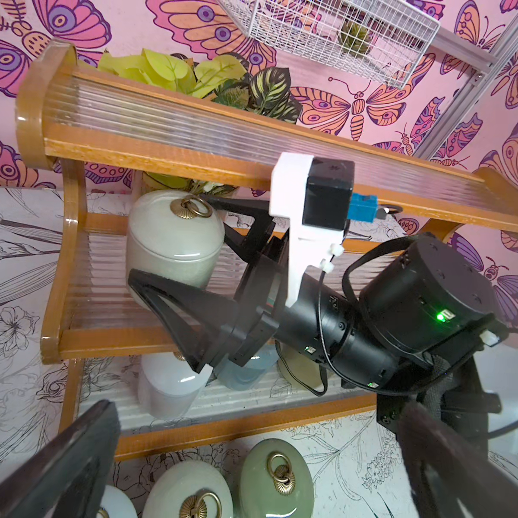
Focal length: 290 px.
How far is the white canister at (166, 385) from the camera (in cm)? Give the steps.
Actual size: about 6.0 cm
Endpoints: (138, 375), (196, 397)
Size in the image = sqrt((196 - 138)^2 + (397 - 375)^2) = 62 px
Distance = focal length * actual size / size in the image = 290 * 6.0 / 62 = 28.1 cm
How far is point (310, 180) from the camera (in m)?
0.155
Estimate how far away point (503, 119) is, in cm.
67.8
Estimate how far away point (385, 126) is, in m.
0.744
